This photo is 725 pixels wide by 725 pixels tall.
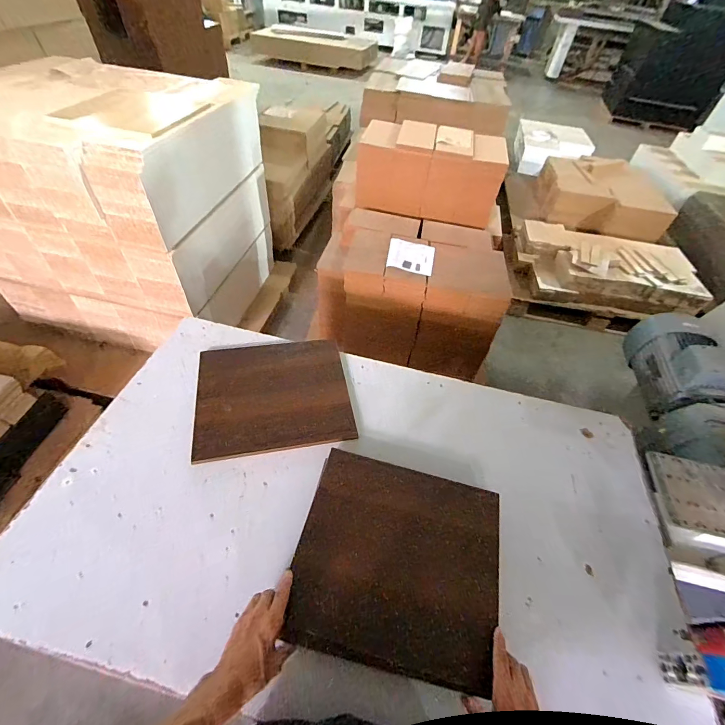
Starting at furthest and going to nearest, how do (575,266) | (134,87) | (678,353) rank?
1. (575,266)
2. (134,87)
3. (678,353)

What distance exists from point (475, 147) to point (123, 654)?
6.939 feet

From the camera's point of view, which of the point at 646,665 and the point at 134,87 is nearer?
the point at 646,665

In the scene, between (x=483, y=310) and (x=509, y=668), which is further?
(x=483, y=310)

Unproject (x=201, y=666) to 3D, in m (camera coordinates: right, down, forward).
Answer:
(-0.253, 0.477, 0.555)

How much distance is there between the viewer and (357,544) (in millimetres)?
625

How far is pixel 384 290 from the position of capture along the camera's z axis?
4.847 feet

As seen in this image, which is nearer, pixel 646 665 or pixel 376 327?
pixel 646 665

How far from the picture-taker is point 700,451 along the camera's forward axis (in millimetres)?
841

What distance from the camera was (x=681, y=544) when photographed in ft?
2.472

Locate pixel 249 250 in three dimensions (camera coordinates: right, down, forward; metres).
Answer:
(-0.656, -0.647, 2.052)

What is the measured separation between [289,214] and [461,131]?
133.8 centimetres

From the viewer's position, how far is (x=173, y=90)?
162.7 centimetres

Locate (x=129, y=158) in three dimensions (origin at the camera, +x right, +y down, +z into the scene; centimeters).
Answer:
(-75.6, -66.1, 114.9)

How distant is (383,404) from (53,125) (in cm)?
149.9

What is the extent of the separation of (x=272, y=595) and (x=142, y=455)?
0.419 metres

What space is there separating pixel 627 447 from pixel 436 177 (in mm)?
1520

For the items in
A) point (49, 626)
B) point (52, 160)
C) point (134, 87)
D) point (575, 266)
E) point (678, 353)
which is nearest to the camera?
point (49, 626)

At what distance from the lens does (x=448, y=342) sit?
1549 mm

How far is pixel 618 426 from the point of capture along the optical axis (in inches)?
34.49

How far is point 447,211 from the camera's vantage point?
192.3 cm

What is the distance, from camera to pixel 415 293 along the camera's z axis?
147.2 centimetres

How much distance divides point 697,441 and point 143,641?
1210 millimetres
